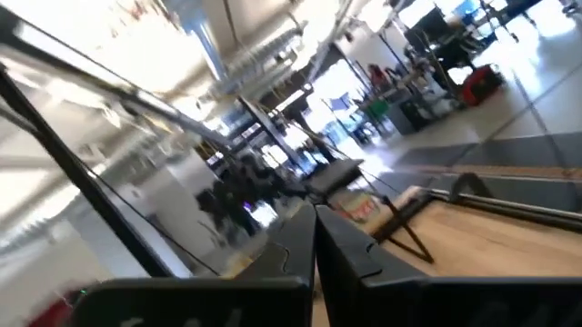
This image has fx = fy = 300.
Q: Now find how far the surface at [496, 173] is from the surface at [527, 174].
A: 0.28 m.
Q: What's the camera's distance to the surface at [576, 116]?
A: 2.33 m.
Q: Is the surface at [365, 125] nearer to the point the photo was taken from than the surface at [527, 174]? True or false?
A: False.
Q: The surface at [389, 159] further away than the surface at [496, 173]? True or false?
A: True.
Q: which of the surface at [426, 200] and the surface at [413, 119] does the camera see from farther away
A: The surface at [413, 119].
